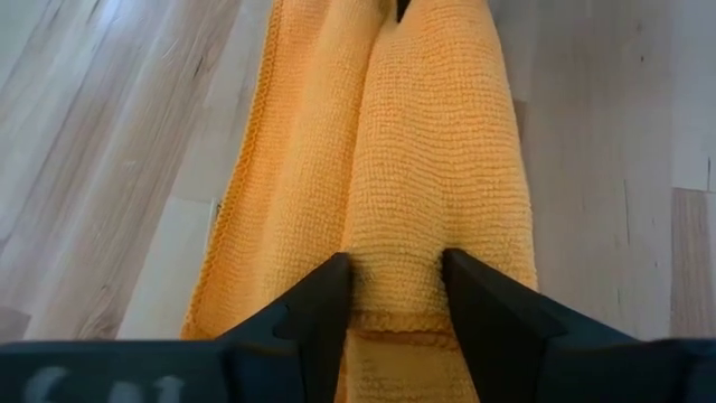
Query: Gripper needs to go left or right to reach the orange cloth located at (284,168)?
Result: left
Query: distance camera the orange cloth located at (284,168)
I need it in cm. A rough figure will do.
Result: 12 centimeters
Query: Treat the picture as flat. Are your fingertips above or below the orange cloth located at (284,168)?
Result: below
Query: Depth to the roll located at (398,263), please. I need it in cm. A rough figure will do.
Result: 10 centimeters
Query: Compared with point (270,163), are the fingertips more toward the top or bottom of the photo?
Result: bottom
